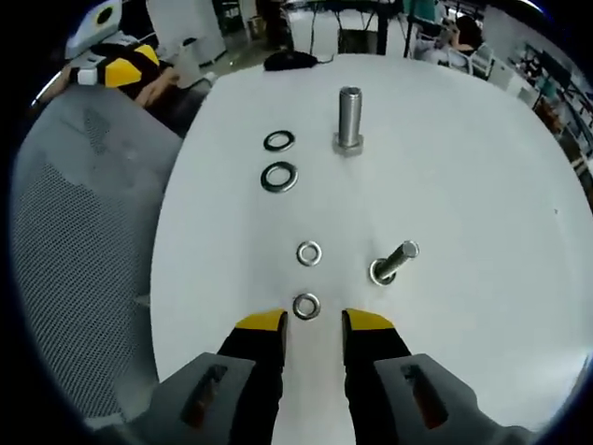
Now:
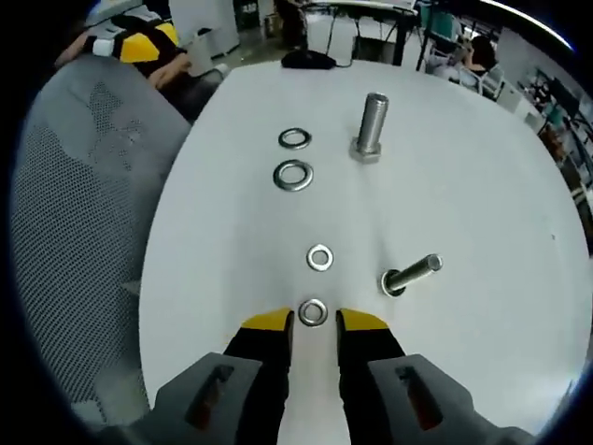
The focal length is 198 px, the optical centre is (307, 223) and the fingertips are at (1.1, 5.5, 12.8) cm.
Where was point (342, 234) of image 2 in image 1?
[330, 229]
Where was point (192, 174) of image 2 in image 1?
[187, 186]
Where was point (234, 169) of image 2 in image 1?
[225, 177]
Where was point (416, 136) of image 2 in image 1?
[399, 124]
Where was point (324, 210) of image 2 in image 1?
[311, 208]
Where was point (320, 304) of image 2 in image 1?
[313, 297]
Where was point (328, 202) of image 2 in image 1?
[314, 199]
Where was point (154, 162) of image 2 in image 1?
[151, 178]
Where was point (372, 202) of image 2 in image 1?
[356, 195]
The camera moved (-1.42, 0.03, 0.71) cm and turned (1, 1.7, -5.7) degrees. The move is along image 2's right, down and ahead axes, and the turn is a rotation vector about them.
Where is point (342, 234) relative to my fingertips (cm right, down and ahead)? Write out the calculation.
Same point in image 1: (330, 229)
Lens distortion: small
With the camera's turn undone = (330, 229) rotated by (-1, -1.7, 5.7) degrees = (323, 234)
Shift in x = 323 − 342 = -19 px
Pixels from centre = 323 − 307 = 16 px
Depth = (focal length × move right − pixels from centre × move ahead) / shift = (198 × (-1.42) − 16 × 0.71) / (-19) = (-281.16 − 11.36) / (-19) = -292.52 / (-19) = 15.4 cm
Right of the camera = (x − centre x) × depth / focal length = (342 − 307) × 15.4 / 198 = 2.7 cm
Down from the camera = (y − centre y) × depth / focal length = (234 − 223) × 15.4 / 198 = 0.9 cm
From the fingertips = (right, down, depth) − fingertips = (2.7, 0.9, 15.4) − (1.1, 5.5, 12.8) = (1.6, -4.6, 2.6) cm
If I closed now, would that point be between the fingertips? no
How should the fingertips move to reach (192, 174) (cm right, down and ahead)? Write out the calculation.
Same point in image 1: (187, 186)
Lens distortion: too large to triangulate
Depth ≈ 18.3 cm
Right of the camera ≈ -12.4 cm
Down from the camera ≈ -5.3 cm
From the fingertips = (right, down, depth) − fingertips = (-12.4, -5.3, 18.3) − (1.1, 5.5, 12.8) = (-13.5, -10.8, 5.5) cm
If I closed now, would that point be between the fingertips? no
